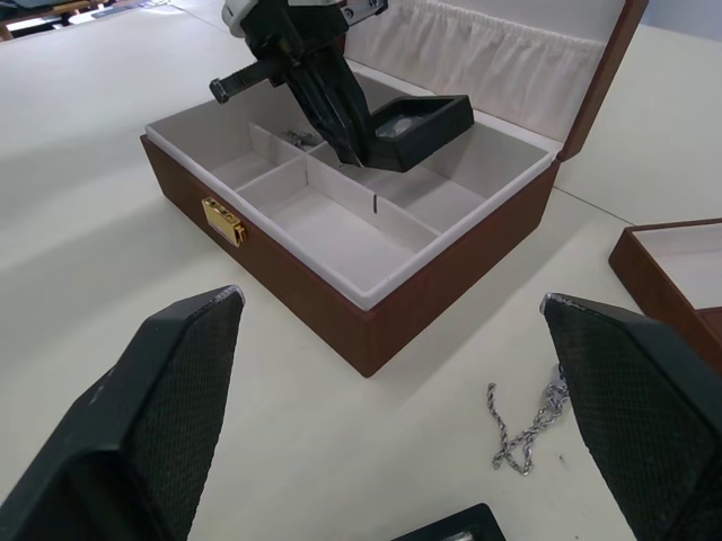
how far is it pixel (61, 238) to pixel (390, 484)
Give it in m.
approx. 0.277 metres
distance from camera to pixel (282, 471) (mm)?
approx. 196 millimetres
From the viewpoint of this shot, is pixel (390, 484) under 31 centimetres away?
yes
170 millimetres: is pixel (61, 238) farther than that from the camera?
yes
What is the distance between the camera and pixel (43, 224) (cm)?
approx. 31.6 centimetres
